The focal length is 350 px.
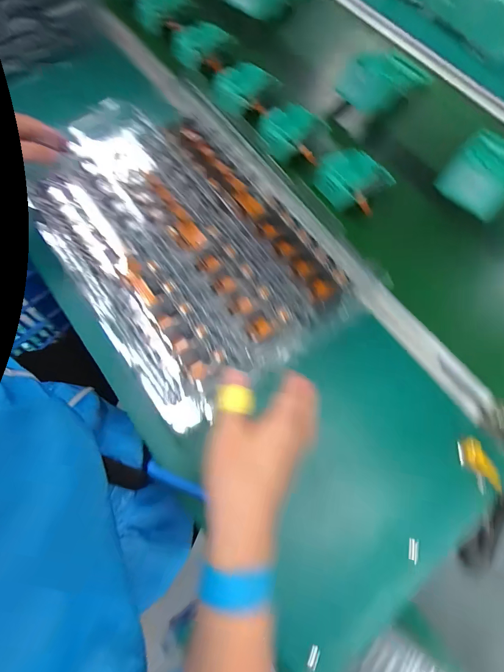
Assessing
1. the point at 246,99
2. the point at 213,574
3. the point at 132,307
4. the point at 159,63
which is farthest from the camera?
the point at 159,63

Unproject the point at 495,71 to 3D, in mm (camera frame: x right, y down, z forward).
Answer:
(528, -573, 749)

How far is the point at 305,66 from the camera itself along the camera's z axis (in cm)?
63.6

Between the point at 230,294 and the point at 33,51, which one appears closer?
the point at 230,294

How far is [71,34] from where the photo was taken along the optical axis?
0.571 metres

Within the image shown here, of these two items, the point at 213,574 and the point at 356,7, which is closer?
the point at 213,574

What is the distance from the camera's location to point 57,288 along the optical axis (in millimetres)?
422

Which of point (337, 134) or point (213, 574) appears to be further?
point (337, 134)

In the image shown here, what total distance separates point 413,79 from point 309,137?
238 millimetres

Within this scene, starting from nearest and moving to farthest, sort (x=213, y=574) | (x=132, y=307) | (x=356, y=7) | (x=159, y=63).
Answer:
(x=213, y=574) → (x=132, y=307) → (x=159, y=63) → (x=356, y=7)

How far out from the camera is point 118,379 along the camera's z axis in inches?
15.01

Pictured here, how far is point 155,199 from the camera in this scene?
16.75 inches

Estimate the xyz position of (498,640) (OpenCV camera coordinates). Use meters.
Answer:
(0.817, 1.009, 1.145)

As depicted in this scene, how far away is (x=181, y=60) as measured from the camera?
58.9 centimetres

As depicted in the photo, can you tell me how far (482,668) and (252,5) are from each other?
6.152ft

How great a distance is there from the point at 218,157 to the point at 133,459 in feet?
1.327

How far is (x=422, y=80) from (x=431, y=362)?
1.737 ft

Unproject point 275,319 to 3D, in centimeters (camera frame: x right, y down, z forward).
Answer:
(2.6, -1.8, 38.3)

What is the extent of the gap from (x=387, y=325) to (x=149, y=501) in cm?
36.2

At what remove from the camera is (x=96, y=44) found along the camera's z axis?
1.895 ft

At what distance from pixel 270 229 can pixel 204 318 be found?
0.465 feet

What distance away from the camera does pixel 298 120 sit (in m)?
0.529

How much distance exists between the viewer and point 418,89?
1.972 ft
